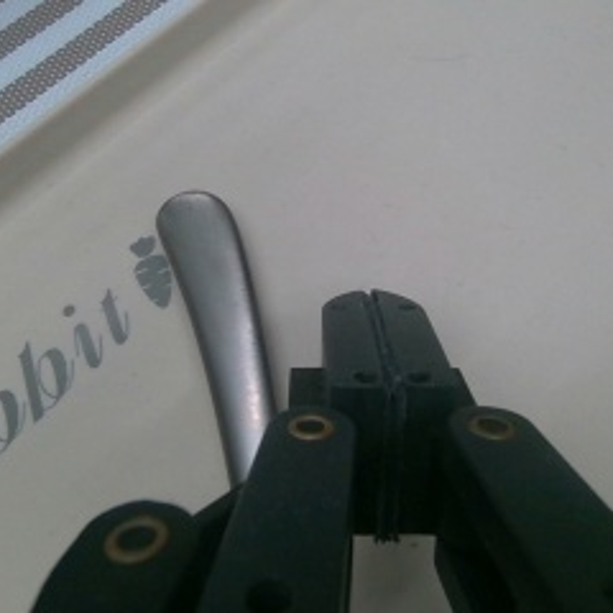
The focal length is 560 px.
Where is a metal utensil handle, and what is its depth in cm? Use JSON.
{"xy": [210, 300], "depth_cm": 12.6}
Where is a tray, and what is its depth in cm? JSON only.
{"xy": [598, 192], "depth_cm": 13.2}
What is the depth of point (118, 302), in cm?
12.9
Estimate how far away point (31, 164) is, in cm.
14.2
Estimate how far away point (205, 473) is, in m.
0.11
